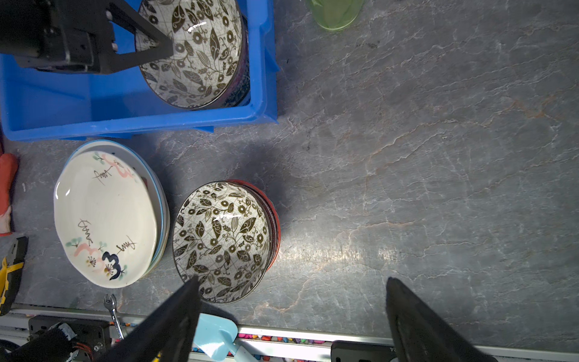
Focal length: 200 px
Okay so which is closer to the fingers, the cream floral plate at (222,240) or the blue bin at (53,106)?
I'd say the cream floral plate.
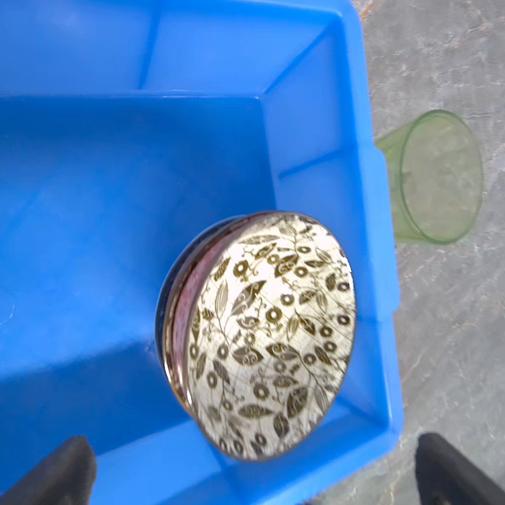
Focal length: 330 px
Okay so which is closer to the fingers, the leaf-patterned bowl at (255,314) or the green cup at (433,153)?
I'd say the leaf-patterned bowl.
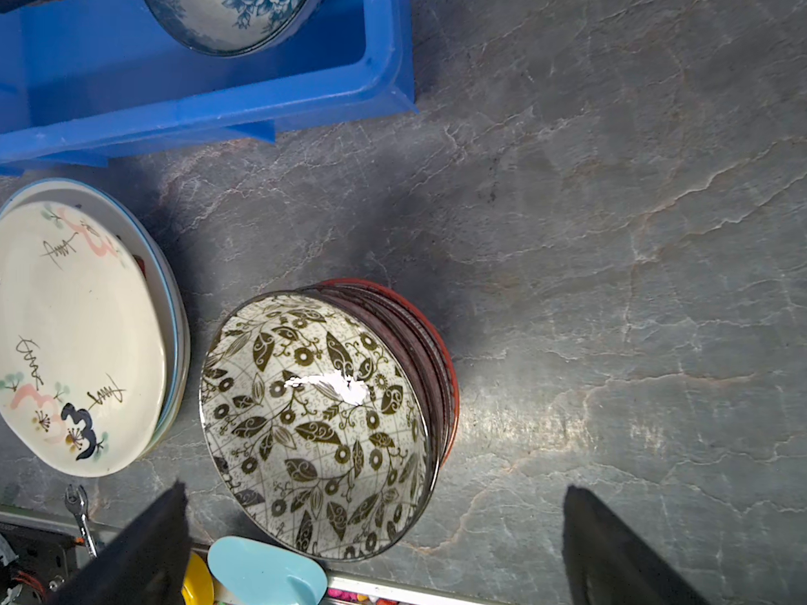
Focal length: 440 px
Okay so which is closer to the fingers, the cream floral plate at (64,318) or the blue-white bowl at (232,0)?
I'd say the blue-white bowl.
